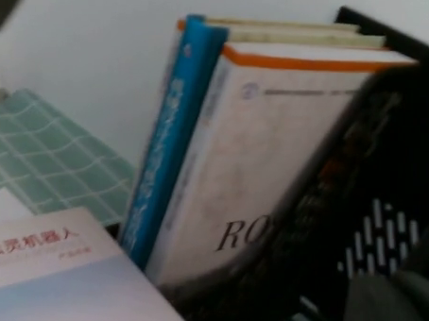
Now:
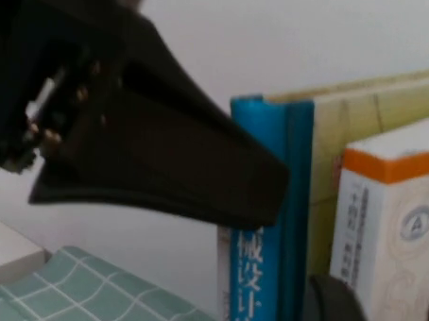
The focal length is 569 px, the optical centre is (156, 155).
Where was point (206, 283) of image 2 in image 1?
[131, 139]
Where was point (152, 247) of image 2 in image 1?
[96, 104]
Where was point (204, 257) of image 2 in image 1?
[134, 119]
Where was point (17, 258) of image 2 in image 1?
out of view
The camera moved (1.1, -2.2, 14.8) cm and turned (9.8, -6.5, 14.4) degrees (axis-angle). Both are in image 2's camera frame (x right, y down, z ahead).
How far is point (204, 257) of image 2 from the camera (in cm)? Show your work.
In image 1: (134, 119)
Lens distortion: small
Corrected for the turn = (134, 119) rotated by (-9.8, 6.5, -14.4) degrees = (202, 214)
Parallax in y = 214 - 257 = -43 px
Pixels from centre = 214 - 155 = 59 px
Depth = (focal length · move down - pixels from centre · move ahead) / parallax = (569 · (-2.2) - 59 · 14.8) / (-43) = (-1251.8 - 873.2) / (-43) = -2125 / (-43) = 49.4 cm
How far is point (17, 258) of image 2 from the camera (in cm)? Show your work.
In image 1: out of view, so can't triangulate
Depth by eye ≈ 59.1 cm
